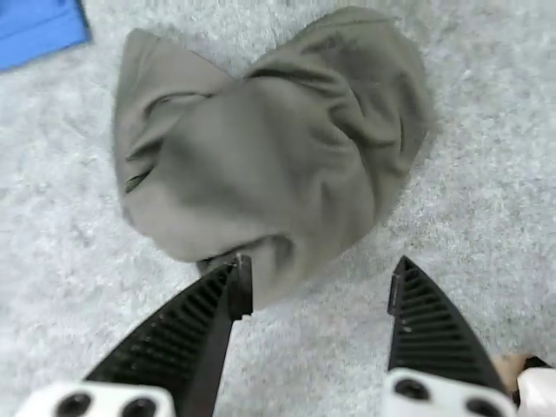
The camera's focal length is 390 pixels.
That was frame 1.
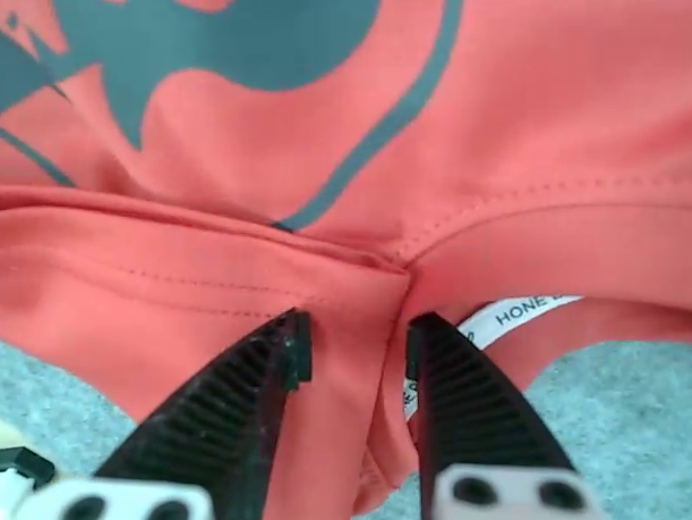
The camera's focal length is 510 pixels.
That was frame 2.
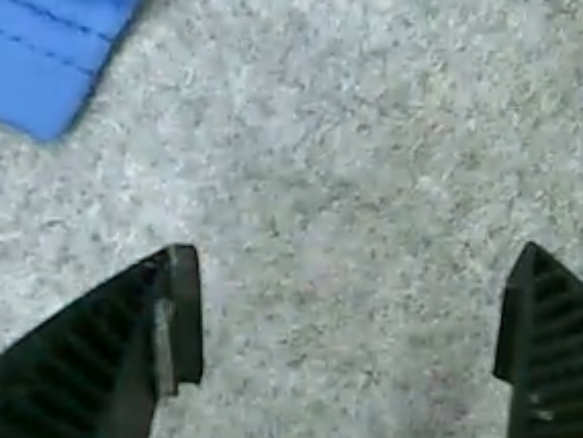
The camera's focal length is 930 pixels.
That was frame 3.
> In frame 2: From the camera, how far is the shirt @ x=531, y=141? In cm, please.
11.5 cm.
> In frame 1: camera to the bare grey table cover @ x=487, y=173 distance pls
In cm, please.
26.3 cm.
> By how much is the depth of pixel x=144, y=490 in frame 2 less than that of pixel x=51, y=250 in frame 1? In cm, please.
19.5 cm.
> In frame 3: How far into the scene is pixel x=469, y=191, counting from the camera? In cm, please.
15.8 cm.
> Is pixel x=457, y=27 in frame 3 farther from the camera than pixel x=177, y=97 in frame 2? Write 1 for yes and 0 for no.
1
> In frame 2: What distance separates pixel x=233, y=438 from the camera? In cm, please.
9.0 cm.
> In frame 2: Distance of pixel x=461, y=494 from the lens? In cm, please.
7.7 cm.
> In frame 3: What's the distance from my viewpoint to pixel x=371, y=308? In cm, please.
15.9 cm.
